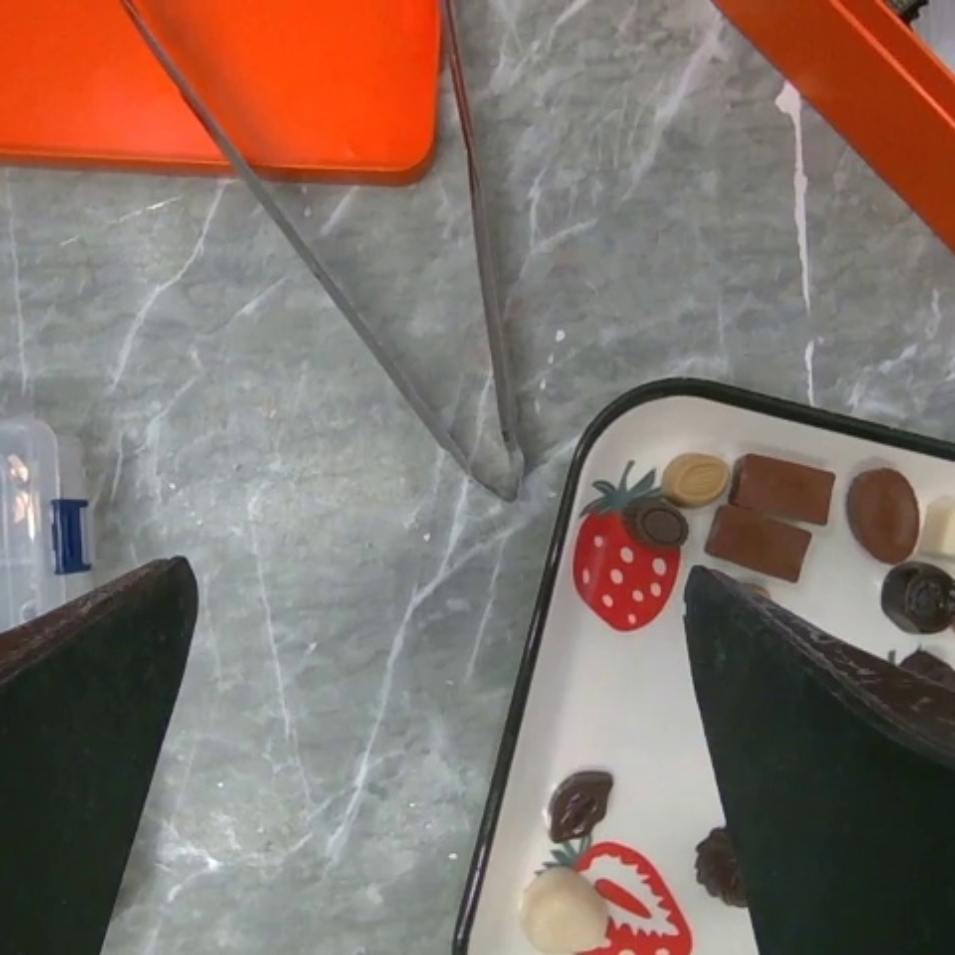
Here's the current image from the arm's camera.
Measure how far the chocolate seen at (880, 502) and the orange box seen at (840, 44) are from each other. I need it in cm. around 16.9 centimeters
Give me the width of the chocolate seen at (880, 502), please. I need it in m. around 0.026 meters
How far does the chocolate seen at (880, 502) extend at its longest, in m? around 0.037 meters
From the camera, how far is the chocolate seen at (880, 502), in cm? around 32.6 centimeters
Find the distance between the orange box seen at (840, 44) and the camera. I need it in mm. around 310 millimeters
